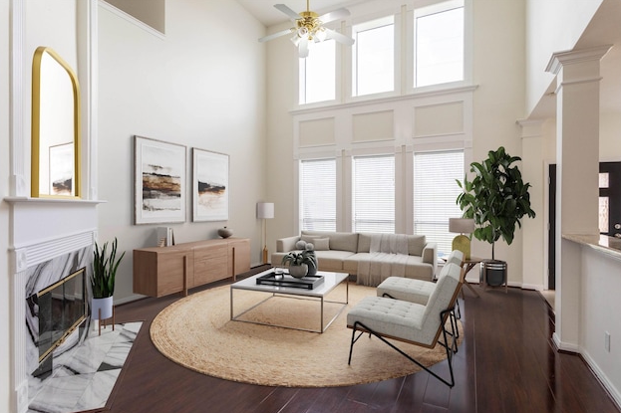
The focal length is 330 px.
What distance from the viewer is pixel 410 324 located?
2.47 m

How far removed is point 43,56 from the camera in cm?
241

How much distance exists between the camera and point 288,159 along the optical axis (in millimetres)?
7253

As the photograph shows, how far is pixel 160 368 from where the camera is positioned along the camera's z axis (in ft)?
8.47

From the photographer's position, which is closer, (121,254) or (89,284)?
(89,284)

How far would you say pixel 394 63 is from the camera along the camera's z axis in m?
6.24

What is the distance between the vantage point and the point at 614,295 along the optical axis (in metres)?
2.36

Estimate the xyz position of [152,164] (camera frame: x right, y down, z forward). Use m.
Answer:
(-2.26, -0.60, 4.71)

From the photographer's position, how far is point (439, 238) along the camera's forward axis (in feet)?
19.6

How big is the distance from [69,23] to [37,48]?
785 millimetres

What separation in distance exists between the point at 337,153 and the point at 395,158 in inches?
46.3

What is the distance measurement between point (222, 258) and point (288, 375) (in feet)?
10.2

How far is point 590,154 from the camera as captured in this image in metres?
2.99

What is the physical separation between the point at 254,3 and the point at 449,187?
521cm

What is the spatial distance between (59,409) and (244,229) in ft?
15.4

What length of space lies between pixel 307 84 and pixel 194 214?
12.4 feet

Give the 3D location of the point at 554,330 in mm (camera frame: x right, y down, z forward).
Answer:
(2493, 1273, 3390)

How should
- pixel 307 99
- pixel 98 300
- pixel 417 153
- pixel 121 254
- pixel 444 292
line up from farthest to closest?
1. pixel 307 99
2. pixel 417 153
3. pixel 121 254
4. pixel 98 300
5. pixel 444 292

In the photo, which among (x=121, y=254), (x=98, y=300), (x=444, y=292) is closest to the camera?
(x=444, y=292)

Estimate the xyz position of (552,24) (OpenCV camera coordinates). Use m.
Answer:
(2.56, -1.93, 3.53)

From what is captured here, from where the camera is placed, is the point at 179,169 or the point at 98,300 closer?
the point at 98,300

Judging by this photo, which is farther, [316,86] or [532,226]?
[316,86]

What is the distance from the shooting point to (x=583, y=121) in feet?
9.88
